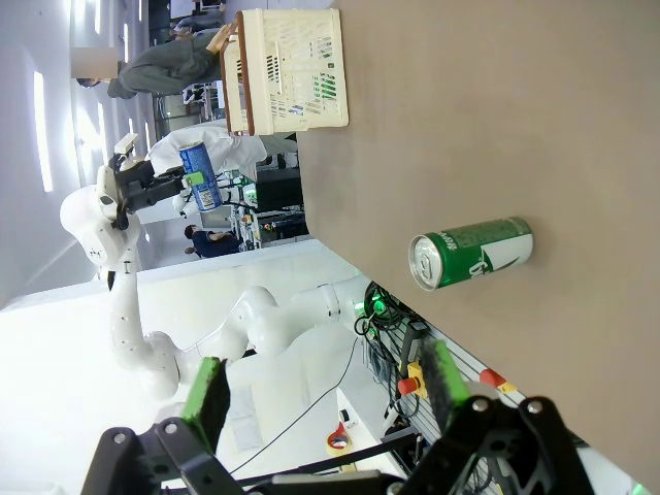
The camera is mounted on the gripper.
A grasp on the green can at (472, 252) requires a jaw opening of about 48 mm.
